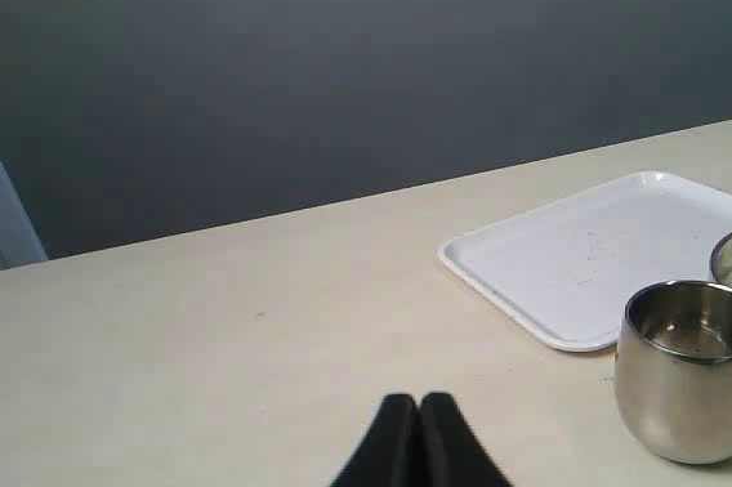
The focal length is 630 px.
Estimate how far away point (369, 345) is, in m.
0.477
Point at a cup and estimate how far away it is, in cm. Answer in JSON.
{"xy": [696, 369], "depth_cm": 31.0}
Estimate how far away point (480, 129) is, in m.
0.950
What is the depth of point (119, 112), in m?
0.842
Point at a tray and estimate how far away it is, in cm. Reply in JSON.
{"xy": [599, 254], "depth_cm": 55.0}
